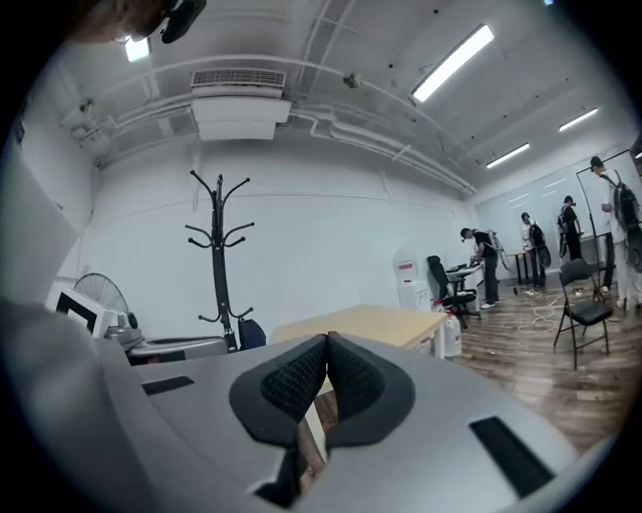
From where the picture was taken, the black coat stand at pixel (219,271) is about 2.0 ft away.
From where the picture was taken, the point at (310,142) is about 6.6 ft away.
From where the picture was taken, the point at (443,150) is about 9.3 ft away.
